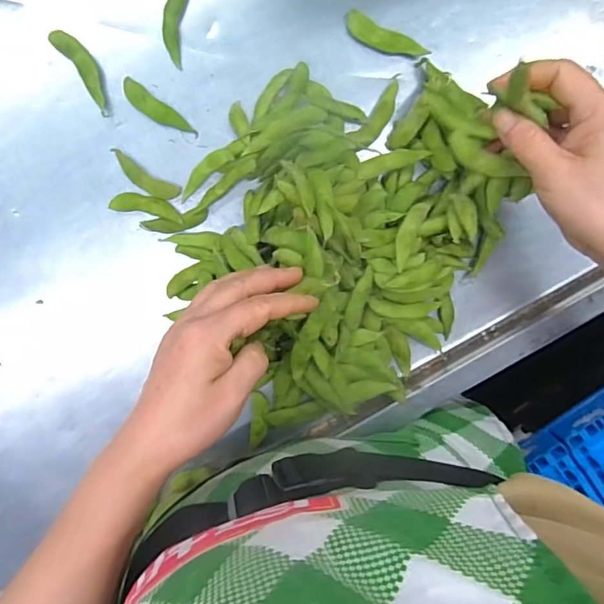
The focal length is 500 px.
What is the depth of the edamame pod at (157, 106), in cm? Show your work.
Endpoints: (123, 79), (196, 134)
True size ≈ 7.1 cm
Size in the image = √((196 − 123)² + (134 − 79)²) = 91 px
Depth = focal length × true size / size in the image = 500 × 7.1 / 91 = 39.0 cm
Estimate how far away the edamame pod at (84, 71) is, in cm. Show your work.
Endpoints: (51, 31), (109, 110)
True size ≈ 7.6 cm
Size in the image = √((109 − 51)² + (110 − 31)²) = 98 px
Depth = focal length × true size / size in the image = 500 × 7.6 / 98 = 38.8 cm
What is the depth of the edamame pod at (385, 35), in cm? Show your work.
Endpoints: (346, 15), (426, 55)
True size ≈ 7.0 cm
Size in the image = √((426 − 346)² + (55 − 15)²) = 89 px
Depth = focal length × true size / size in the image = 500 × 7.0 / 89 = 39.3 cm
